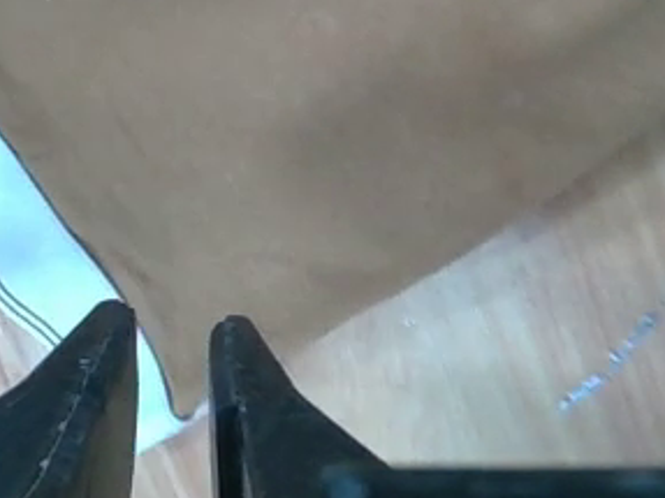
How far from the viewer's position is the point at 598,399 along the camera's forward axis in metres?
0.177

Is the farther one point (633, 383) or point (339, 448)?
point (633, 383)

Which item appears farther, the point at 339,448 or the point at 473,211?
the point at 473,211

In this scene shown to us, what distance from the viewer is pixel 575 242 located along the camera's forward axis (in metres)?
0.168

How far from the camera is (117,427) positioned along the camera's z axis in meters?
0.125

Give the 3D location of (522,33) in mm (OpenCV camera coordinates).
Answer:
(28, -33, 154)

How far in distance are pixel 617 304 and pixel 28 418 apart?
10.4 centimetres

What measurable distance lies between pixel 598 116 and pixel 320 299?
6.4 cm

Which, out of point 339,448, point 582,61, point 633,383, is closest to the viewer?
point 339,448

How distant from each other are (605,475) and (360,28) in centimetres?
13.9

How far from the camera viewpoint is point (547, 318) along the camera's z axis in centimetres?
17.6

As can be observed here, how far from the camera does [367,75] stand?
170 mm

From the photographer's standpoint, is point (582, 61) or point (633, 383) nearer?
point (582, 61)

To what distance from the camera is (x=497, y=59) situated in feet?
0.516

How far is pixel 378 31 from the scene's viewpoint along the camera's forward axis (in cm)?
16.6

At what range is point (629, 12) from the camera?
5.74 inches

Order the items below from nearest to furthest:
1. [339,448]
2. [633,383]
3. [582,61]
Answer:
1. [339,448]
2. [582,61]
3. [633,383]

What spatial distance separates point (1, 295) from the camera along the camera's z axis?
0.809ft

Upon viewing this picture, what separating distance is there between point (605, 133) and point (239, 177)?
6.8cm

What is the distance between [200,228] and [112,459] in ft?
0.274

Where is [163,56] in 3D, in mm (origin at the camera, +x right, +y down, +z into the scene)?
(-33, -38, 191)

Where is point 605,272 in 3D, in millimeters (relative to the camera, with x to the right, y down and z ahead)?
(44, 4, 168)
